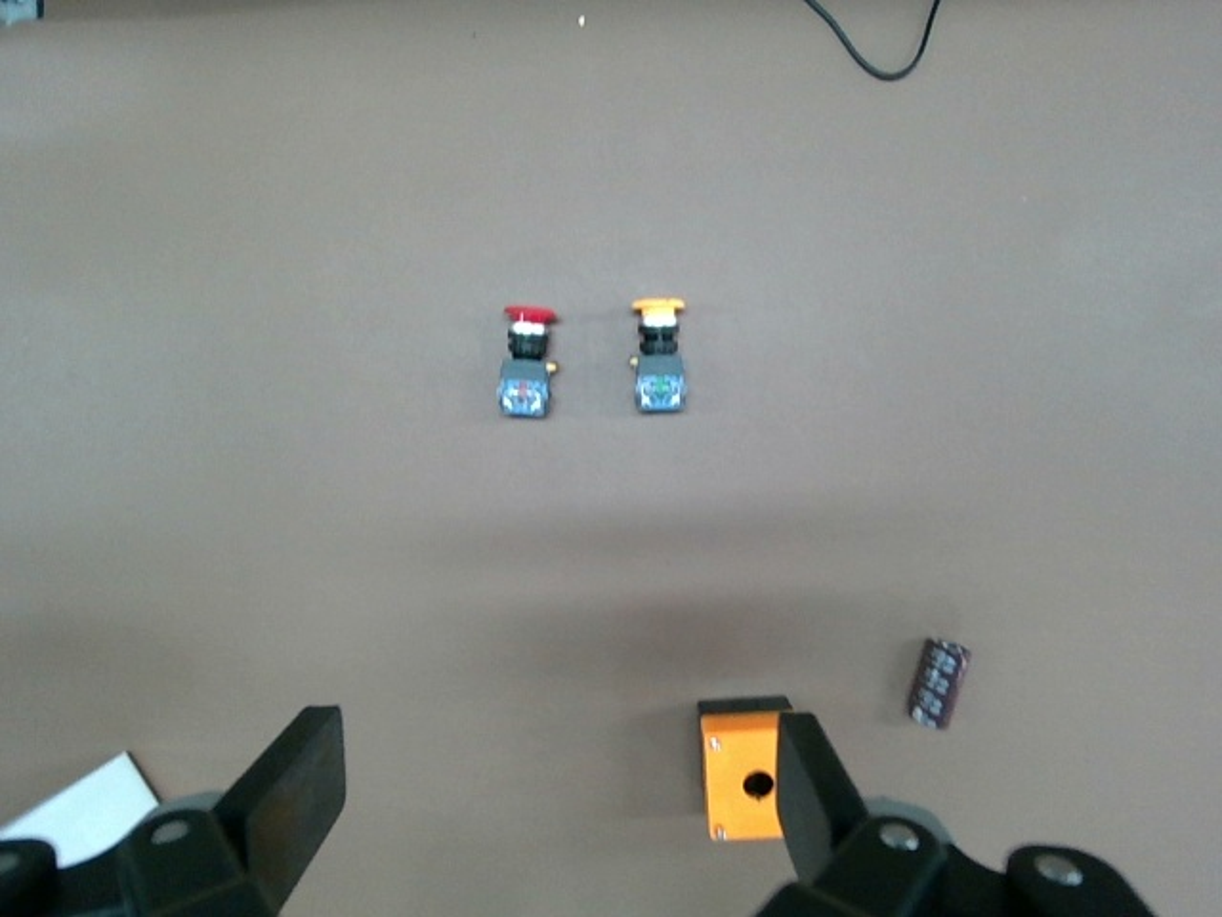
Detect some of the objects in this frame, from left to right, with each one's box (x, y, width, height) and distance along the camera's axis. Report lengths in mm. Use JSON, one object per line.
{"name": "white card", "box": [0, 753, 158, 116], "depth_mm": 524}
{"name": "orange box", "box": [701, 711, 82, 130], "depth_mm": 517}
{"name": "dark cylindrical capacitor", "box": [907, 638, 65, 92], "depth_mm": 550}

